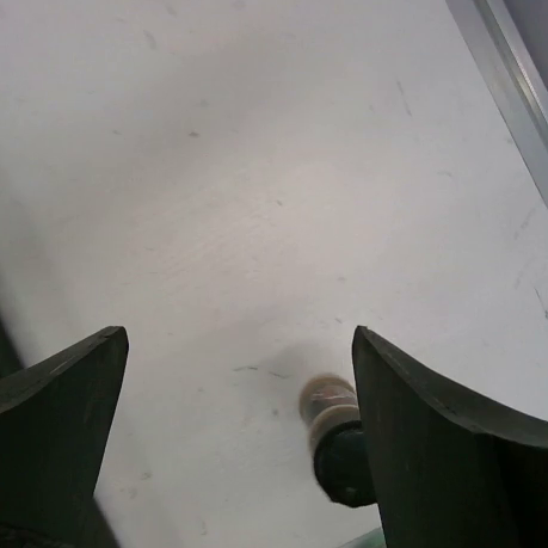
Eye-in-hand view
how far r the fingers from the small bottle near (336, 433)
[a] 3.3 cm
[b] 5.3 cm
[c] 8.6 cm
[c] 8.6 cm
